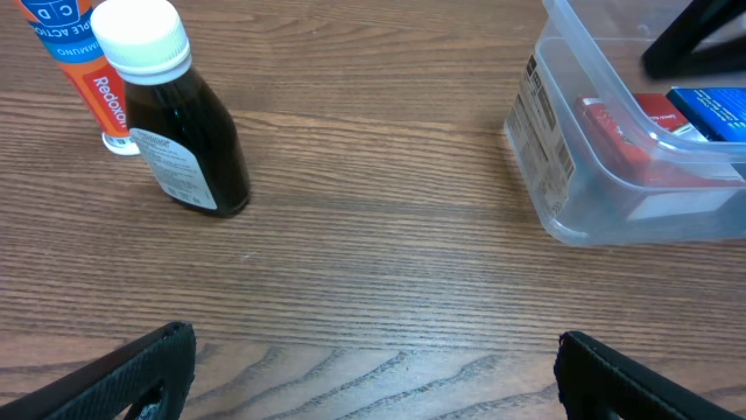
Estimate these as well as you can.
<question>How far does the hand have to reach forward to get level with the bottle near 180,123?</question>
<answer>9.2 centimeters</answer>
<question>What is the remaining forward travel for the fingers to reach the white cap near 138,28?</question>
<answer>8.0 centimeters</answer>
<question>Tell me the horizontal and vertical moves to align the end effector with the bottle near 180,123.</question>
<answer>left 8.4 centimeters, up 3.5 centimeters</answer>
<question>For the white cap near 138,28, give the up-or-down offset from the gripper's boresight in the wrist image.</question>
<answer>up 7.2 centimeters</answer>
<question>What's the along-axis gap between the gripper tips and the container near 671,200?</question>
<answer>10.1 centimeters</answer>
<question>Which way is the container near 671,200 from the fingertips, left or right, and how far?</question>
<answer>right 14.9 centimeters</answer>
